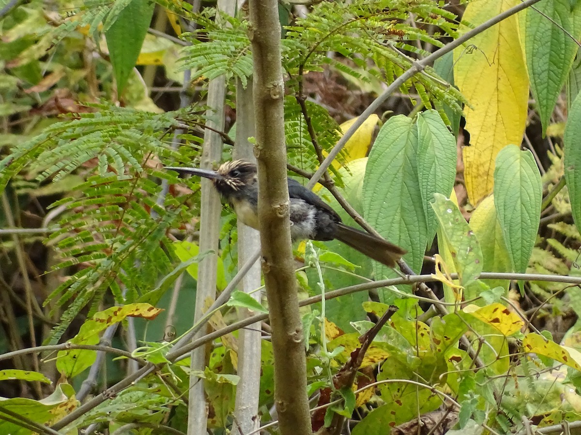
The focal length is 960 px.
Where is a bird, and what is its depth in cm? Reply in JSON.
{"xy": [299, 208], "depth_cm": 79.2}
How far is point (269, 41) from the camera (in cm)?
45.2
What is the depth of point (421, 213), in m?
0.633
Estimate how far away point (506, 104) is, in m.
0.693
